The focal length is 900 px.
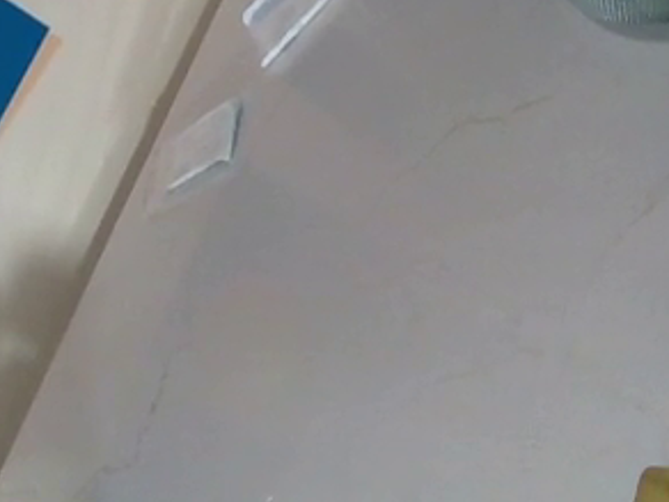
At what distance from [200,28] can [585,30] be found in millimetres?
534

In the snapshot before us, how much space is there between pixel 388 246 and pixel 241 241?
161 millimetres

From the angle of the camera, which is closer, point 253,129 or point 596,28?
point 596,28

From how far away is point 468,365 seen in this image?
46.3 centimetres

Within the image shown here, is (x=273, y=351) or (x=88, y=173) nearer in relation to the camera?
(x=273, y=351)

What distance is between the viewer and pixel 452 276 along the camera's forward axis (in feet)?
1.64

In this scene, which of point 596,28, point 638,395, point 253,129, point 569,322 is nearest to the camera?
point 638,395

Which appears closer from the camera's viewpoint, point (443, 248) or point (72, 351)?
point (443, 248)

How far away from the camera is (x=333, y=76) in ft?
2.25

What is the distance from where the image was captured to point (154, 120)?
92.3cm

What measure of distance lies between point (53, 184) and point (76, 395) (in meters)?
0.23

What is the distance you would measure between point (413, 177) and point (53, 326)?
0.46 metres

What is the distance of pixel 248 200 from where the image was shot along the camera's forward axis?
0.69m

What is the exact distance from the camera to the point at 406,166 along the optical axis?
57.2cm

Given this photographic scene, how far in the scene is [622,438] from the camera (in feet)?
1.26

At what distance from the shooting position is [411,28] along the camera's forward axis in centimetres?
64.0

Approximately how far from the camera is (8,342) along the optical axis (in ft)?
2.77

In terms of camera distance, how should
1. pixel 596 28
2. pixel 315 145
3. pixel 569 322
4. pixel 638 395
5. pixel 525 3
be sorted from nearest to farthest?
pixel 638 395
pixel 569 322
pixel 596 28
pixel 525 3
pixel 315 145

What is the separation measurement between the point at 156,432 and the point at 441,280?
0.25m

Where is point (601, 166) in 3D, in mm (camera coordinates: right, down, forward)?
(134, -43, 458)

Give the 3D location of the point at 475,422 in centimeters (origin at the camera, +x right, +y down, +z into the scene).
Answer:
(6.7, 8.2, 44.3)

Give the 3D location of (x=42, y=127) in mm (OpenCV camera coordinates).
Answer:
(-284, -120, 856)

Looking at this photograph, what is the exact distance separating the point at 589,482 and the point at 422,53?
0.33 m
